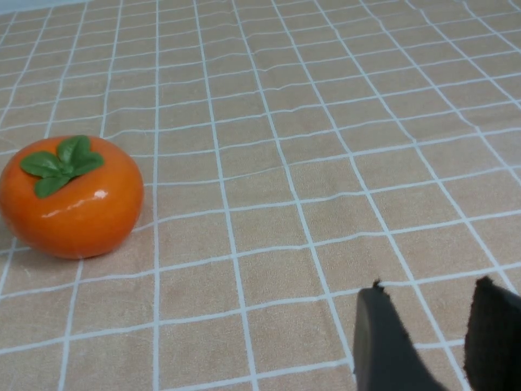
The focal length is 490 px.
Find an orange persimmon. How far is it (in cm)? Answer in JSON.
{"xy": [69, 194], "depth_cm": 27.6}
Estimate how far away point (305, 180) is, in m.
0.345
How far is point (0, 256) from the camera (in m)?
0.323
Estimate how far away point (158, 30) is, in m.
0.577
